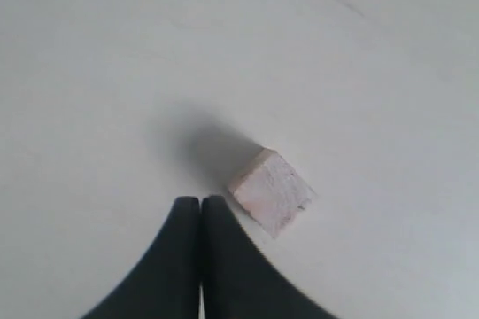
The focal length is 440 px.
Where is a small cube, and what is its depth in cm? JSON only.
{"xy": [272, 191], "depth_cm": 26.9}
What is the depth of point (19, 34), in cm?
30.9
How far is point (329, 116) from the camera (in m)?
0.309
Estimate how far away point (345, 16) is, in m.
0.311
